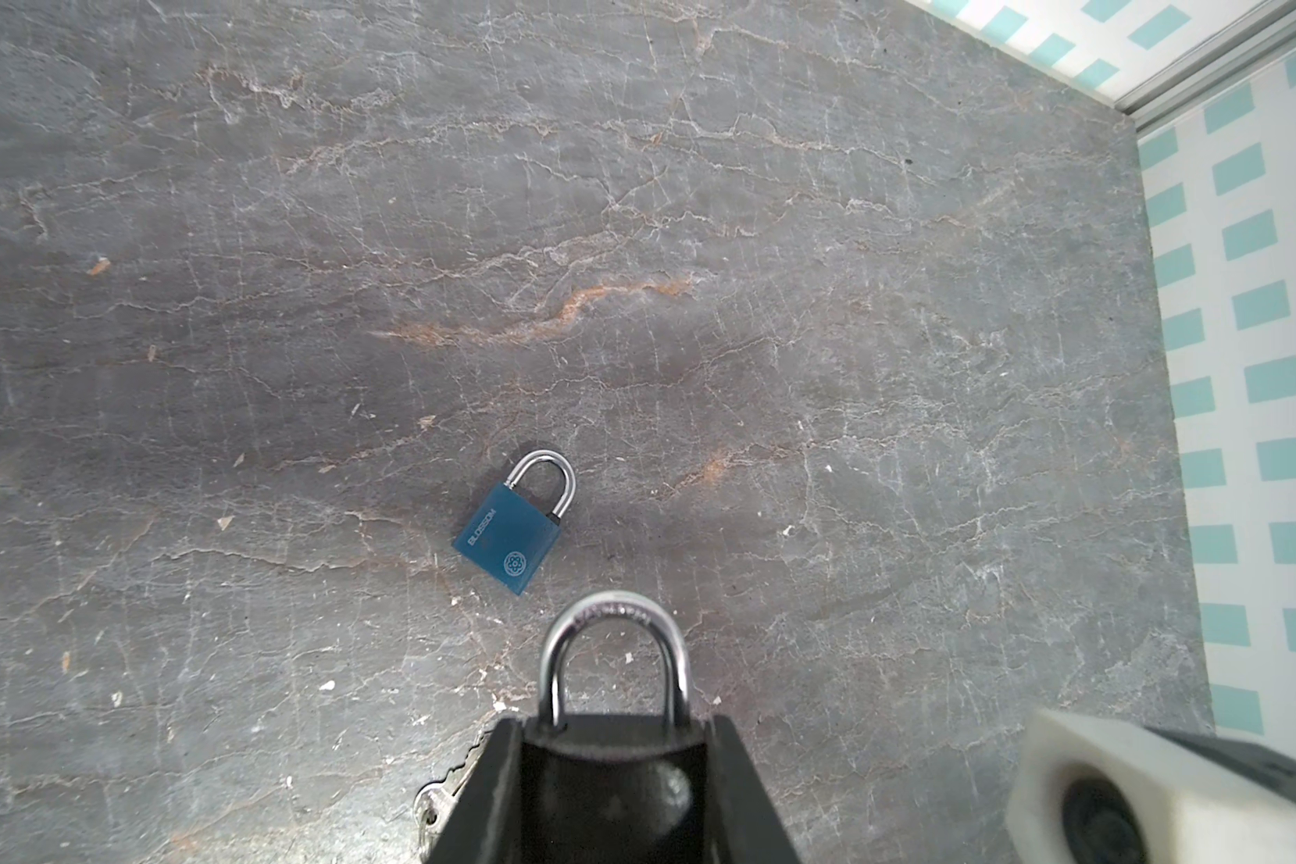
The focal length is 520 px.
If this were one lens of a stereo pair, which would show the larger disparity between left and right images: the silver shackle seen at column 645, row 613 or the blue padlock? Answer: the silver shackle
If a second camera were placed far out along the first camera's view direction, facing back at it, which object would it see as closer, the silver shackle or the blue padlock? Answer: the blue padlock
